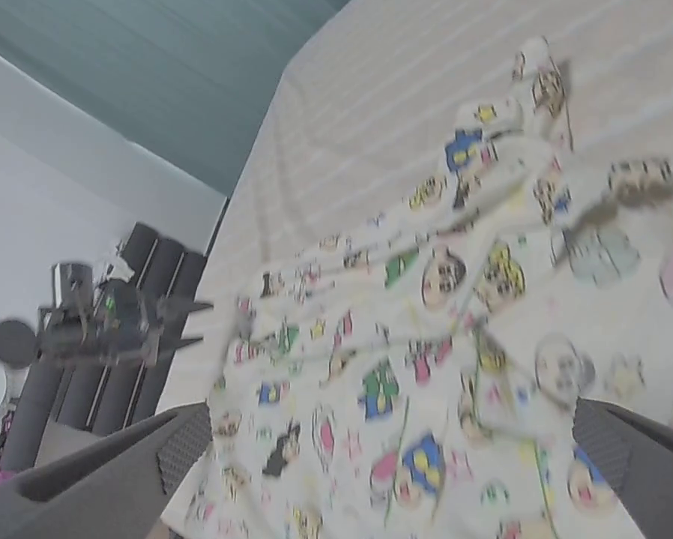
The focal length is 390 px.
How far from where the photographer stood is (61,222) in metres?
1.947

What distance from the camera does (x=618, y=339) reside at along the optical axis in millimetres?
185

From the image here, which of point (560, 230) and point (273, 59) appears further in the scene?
point (273, 59)

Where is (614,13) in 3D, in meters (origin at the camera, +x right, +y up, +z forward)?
(0.261, 0.238, 0.259)

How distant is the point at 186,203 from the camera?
241.8 centimetres

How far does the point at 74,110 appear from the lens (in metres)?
1.989

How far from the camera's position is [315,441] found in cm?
35.7

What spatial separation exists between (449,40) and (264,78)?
1537 mm

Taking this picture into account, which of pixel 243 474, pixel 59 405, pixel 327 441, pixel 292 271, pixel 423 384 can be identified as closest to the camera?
pixel 423 384

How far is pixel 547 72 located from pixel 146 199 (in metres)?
2.419

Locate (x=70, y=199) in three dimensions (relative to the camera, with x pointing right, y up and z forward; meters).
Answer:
(-1.532, 0.352, 1.984)

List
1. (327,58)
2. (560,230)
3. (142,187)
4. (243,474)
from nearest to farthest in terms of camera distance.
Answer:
(560,230), (243,474), (327,58), (142,187)

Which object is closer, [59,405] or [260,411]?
[260,411]

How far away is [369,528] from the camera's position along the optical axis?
266 mm

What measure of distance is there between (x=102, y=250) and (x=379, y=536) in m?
2.312

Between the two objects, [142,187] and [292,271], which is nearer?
[292,271]

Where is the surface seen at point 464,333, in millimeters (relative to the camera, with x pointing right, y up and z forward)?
(91, -48, 269)

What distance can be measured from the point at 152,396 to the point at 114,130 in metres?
1.556

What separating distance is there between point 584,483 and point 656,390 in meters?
0.062

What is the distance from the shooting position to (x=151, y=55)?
170.2 cm

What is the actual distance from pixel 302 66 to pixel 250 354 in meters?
1.005

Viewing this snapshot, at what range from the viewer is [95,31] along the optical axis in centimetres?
156.4

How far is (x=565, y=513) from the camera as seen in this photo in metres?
0.170
